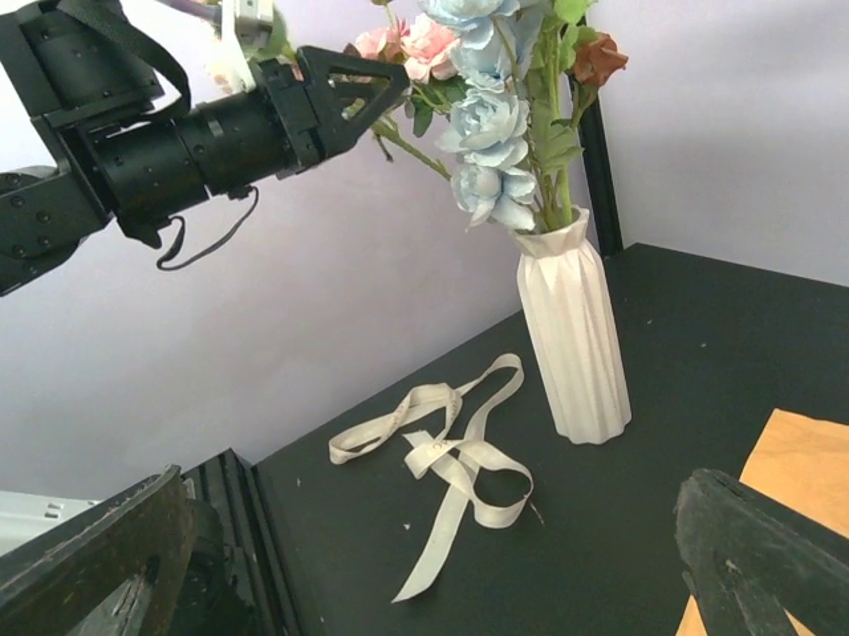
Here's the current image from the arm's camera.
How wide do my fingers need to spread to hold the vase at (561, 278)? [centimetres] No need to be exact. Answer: around 8 cm
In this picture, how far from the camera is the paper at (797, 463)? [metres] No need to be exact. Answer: around 0.44 m
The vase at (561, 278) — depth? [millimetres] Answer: around 455 mm
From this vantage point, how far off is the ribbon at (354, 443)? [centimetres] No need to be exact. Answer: around 66 cm
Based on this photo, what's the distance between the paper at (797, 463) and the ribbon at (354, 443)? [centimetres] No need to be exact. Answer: around 47 cm
